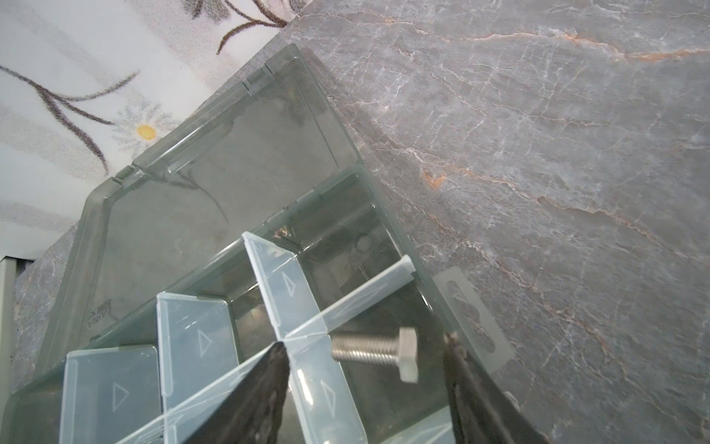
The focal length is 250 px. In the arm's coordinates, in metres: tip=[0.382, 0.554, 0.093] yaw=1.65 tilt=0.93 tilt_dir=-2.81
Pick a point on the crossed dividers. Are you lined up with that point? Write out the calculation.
Crossed dividers: pixel (286, 292)
Spot straight below the gripper: (386, 350)
Error right in the image ≈ -0.055 m
Error up in the image ≈ 0.027 m
Image right, in the arm's axes = (cos(yaw), sin(yaw)) = (cos(1.65), sin(1.65)) = (-0.079, 0.997)
Image up, in the arm's axes = (-sin(yaw), cos(yaw)) = (-0.997, -0.079)
Move = error right × image right + error up × image up = -0.055 × (-0.079, 0.997) + 0.027 × (-0.997, -0.079) = (-0.023, -0.057) m
Target = tip + move = (0.382, 0.554) + (-0.023, -0.057) = (0.359, 0.497) m
Length of the move = √((-0.023)² + (-0.057)²) = 0.061 m
Lined up (within 0.02 m)? 0.061 ≥ 0.02, so no
